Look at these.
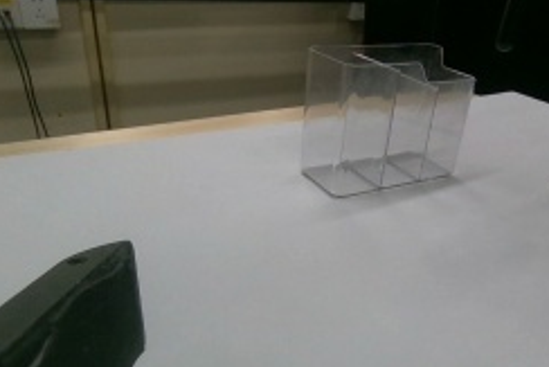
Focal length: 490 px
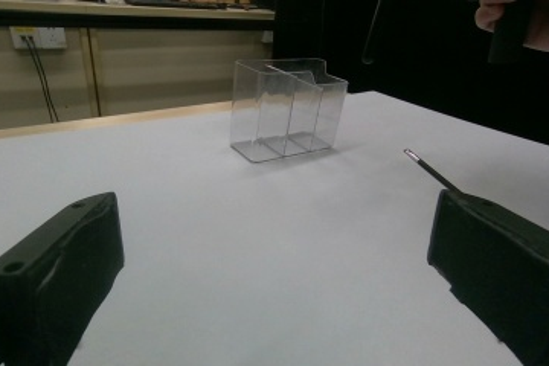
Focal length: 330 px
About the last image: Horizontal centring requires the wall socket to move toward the right.
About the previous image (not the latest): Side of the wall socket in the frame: left.
